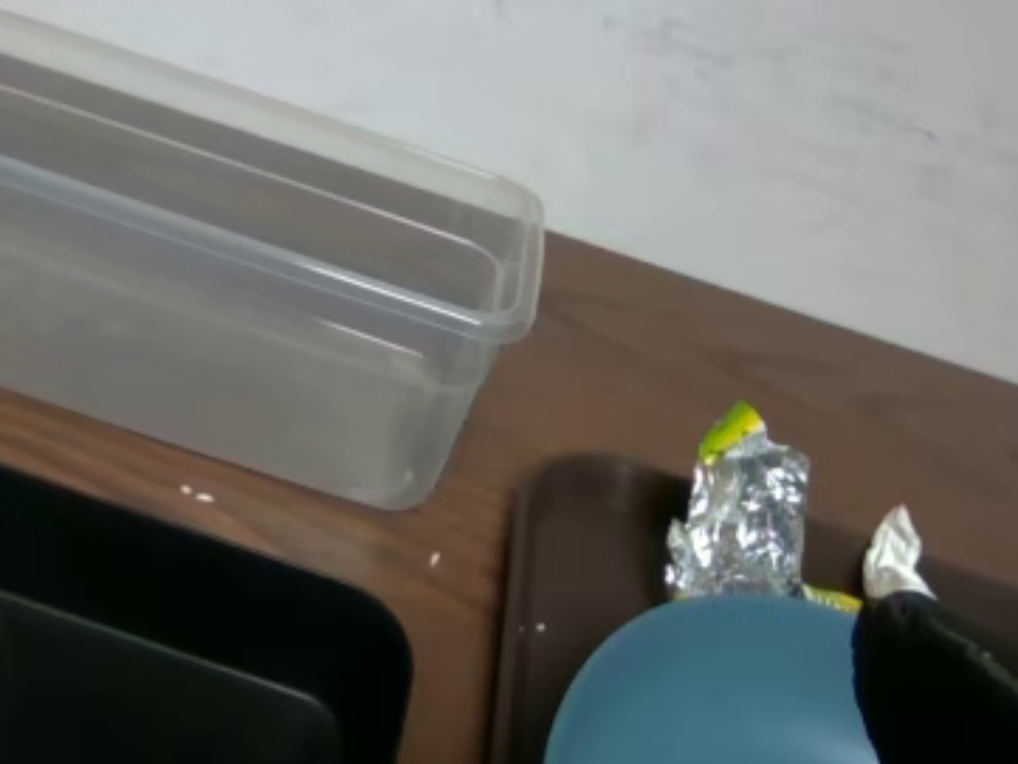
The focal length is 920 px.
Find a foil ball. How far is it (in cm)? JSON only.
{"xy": [740, 517], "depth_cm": 34.2}
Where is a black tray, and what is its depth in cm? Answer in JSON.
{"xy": [156, 720], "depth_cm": 25.6}
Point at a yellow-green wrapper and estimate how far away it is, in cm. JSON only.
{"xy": [731, 424], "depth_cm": 35.6}
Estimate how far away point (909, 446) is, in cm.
51.6
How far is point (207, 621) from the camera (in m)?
0.270
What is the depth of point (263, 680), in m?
0.275
